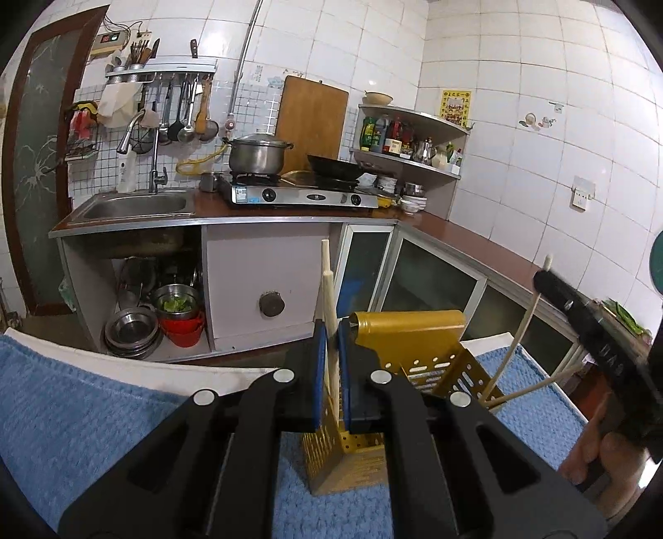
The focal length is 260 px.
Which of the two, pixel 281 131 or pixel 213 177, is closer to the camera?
pixel 213 177

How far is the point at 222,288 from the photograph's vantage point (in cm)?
98.5

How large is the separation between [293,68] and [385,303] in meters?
1.47

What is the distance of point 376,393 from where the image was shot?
2.73 inches

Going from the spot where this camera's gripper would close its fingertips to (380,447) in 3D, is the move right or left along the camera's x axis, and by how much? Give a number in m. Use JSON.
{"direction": "right", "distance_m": 0.029}

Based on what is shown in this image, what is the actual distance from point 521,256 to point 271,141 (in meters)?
1.44

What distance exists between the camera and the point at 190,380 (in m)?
0.25

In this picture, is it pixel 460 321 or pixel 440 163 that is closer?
pixel 460 321

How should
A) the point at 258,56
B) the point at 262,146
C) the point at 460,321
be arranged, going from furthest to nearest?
1. the point at 258,56
2. the point at 262,146
3. the point at 460,321

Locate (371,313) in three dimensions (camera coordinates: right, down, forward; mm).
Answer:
(29, 36, 183)

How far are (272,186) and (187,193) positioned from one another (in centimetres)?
46.7

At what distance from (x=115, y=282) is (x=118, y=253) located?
588 mm

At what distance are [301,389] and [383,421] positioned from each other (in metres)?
0.03

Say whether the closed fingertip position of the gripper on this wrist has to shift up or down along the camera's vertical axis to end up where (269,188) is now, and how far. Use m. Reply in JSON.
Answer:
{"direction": "up", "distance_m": 0.328}

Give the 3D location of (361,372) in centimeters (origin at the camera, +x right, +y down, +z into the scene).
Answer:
(1.0, 3.6, 7.9)

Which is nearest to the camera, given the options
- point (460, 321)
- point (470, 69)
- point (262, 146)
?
point (460, 321)

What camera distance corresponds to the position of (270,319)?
3.959ft

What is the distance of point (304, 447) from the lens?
205 millimetres

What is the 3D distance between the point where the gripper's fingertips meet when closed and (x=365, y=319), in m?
0.05

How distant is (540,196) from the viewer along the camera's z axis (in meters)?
1.03

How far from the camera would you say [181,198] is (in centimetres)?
94.9

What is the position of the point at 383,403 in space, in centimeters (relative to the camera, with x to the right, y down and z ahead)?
(1.5, 4.1, 6.6)

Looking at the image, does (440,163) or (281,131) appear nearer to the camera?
(281,131)

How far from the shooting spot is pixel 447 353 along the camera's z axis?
21.4 centimetres

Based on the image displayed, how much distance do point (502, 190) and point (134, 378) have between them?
5.685 feet

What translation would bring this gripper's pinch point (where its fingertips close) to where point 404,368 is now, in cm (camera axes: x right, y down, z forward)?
(6.5, 5.6, 7.4)

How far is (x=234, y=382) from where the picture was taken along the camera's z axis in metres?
0.27
